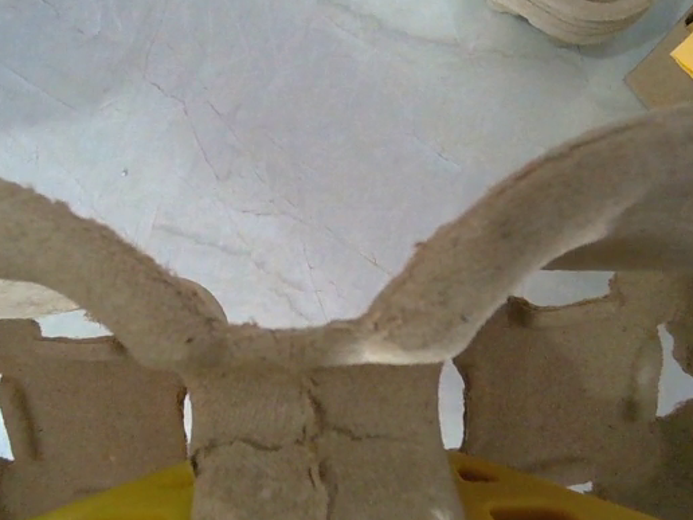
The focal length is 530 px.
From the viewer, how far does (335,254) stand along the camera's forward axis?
327 millimetres

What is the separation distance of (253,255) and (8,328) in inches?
9.19

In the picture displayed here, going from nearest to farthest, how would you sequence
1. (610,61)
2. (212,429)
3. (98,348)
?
(212,429)
(98,348)
(610,61)

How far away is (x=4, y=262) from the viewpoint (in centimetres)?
6.2

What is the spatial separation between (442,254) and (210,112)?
0.319m

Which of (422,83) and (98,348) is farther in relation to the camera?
(422,83)

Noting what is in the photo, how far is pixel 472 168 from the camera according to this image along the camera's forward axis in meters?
0.335

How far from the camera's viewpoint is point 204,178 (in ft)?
1.109

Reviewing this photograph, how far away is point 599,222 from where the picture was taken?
0.065 m

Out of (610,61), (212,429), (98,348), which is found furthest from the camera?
(610,61)

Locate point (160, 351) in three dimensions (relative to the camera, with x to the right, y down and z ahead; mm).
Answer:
(-22, 11, 60)

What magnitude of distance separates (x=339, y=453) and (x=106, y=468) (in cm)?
6.5

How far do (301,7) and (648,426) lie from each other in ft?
1.103

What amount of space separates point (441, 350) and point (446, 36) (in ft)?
1.100

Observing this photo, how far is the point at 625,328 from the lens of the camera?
0.333 ft

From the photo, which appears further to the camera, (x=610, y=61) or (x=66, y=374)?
(x=610, y=61)

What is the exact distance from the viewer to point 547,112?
1.119ft

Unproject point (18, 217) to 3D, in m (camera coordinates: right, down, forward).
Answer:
(-0.039, -0.005, 0.060)

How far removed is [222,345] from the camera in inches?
2.45

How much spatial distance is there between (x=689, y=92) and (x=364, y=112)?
0.182m

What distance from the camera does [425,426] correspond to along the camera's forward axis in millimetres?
64

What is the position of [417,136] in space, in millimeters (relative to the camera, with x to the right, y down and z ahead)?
(44, -78, 340)

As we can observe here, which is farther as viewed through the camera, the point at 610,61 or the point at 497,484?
the point at 610,61
